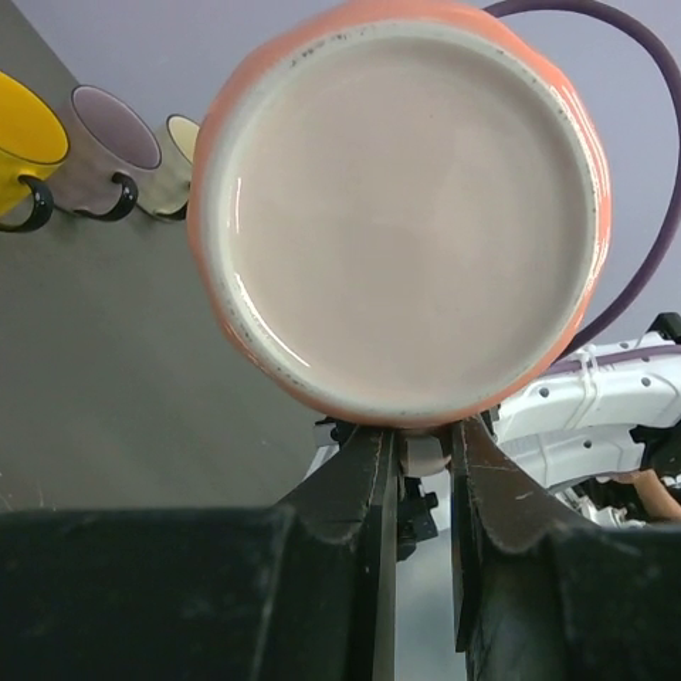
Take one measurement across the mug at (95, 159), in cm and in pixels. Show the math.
Physical size ≈ 11.5 cm
Edge pixels: (65, 211), (127, 107)
Apparent size = √((127 − 65)² + (211 − 107)²) = 121 px
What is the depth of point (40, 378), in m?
0.405
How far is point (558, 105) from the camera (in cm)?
9.7
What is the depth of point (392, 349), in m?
0.106
